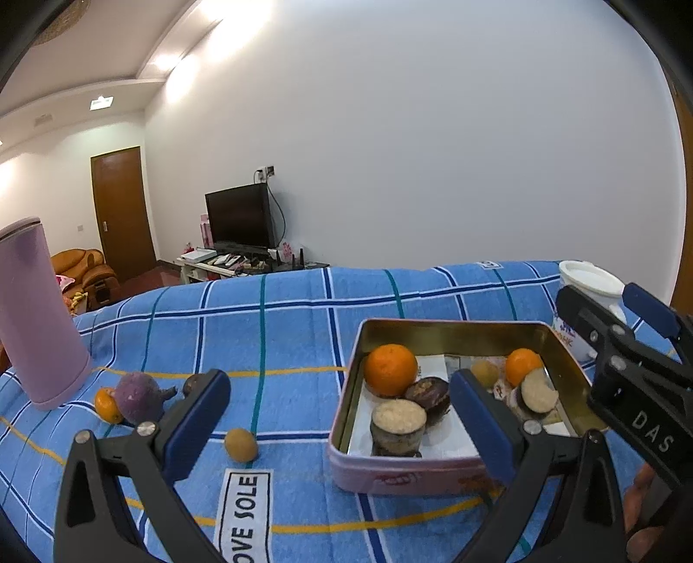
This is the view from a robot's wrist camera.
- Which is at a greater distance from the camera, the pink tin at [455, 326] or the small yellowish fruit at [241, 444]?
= pink tin
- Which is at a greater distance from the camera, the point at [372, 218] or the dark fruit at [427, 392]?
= point at [372, 218]
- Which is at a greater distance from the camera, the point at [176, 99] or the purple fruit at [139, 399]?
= point at [176, 99]
